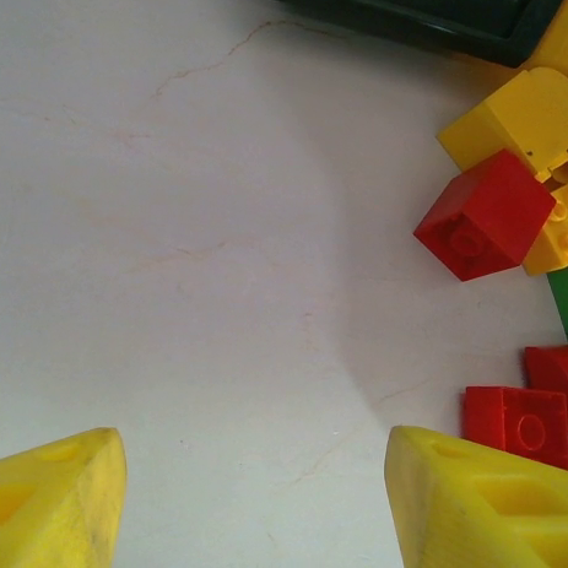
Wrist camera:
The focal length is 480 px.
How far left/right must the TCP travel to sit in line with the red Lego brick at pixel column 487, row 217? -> Close to 9.0 centimeters right.
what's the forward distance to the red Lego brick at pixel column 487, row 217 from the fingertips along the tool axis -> Approx. 10.6 centimeters.
